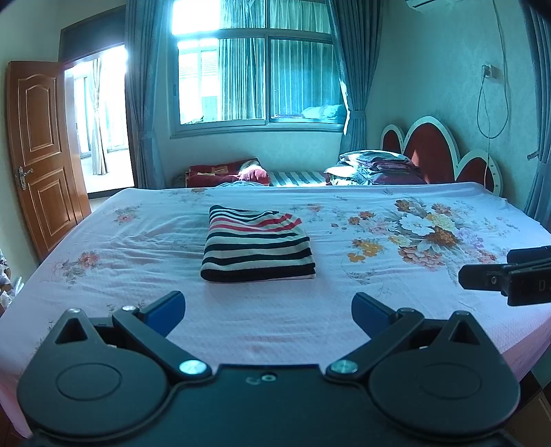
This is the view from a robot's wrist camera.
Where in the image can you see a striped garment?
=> (x=257, y=248)
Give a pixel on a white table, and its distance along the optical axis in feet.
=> Not visible.
